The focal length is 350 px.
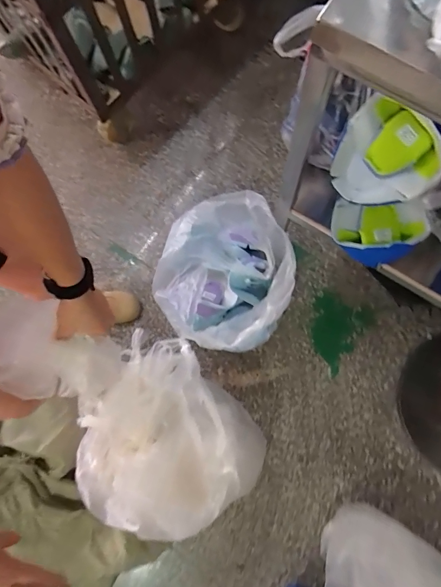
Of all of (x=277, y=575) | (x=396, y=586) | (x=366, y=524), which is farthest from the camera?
(x=277, y=575)

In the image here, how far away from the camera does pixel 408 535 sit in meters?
0.768

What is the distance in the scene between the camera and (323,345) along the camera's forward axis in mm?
1030

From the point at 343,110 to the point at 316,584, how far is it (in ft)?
3.729

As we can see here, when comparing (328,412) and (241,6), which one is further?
(241,6)

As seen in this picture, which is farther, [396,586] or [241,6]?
[241,6]

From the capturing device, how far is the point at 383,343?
1.015m

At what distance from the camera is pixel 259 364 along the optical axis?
1022 millimetres

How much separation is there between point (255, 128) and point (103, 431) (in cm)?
105.5

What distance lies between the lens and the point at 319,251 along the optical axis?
109.5cm

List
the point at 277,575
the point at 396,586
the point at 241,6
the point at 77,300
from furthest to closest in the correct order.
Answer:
the point at 241,6 → the point at 277,575 → the point at 396,586 → the point at 77,300

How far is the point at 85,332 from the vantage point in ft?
1.671

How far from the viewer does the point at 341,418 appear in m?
0.978

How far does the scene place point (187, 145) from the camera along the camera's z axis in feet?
4.003

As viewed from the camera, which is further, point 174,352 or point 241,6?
point 241,6

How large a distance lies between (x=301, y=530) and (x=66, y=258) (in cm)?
94.4

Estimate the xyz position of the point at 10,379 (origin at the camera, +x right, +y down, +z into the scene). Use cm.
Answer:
(-30.6, 12.8, 52.1)

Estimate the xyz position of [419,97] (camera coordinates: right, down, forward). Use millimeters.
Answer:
(211, -206, 372)

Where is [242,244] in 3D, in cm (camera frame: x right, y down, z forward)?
(6.2, -13.2, 96.5)

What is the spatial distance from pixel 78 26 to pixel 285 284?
0.994 m

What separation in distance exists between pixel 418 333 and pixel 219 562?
85.0 centimetres

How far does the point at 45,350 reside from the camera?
1.701 feet

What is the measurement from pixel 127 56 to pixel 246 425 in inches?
41.44
